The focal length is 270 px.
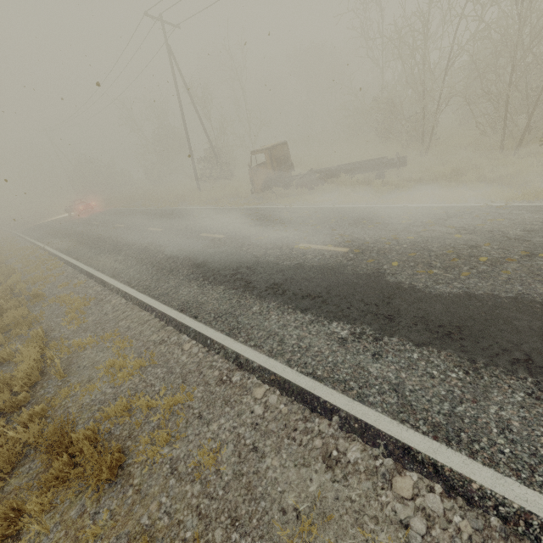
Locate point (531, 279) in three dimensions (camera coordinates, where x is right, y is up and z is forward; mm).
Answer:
(4104, -127, 4285)

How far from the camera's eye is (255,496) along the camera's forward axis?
285 cm

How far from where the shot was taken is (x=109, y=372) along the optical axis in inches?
205

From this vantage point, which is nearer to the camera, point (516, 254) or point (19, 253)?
point (516, 254)

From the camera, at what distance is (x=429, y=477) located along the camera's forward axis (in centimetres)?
260

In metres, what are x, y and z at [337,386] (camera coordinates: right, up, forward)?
(0.87, -1.51, 3.57)

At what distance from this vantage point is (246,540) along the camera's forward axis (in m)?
2.56

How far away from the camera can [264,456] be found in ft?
10.4

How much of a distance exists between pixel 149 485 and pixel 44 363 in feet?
15.0

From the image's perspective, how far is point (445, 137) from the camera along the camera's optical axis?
16984 millimetres

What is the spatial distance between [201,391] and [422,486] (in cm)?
304

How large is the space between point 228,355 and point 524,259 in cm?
545

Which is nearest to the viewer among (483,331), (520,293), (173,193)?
(483,331)

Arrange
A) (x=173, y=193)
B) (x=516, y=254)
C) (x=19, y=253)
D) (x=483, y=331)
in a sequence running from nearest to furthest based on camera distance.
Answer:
(x=483, y=331)
(x=516, y=254)
(x=19, y=253)
(x=173, y=193)

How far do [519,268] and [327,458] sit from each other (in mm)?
4429

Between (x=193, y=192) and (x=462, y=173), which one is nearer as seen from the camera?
(x=462, y=173)

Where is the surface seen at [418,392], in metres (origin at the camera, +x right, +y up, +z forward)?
(1.74, -1.43, 3.22)

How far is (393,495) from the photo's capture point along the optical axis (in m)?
2.58

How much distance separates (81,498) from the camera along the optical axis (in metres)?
3.26

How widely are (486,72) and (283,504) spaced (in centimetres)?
1586

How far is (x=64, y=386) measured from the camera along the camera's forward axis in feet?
16.9

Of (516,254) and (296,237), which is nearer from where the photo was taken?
(516,254)
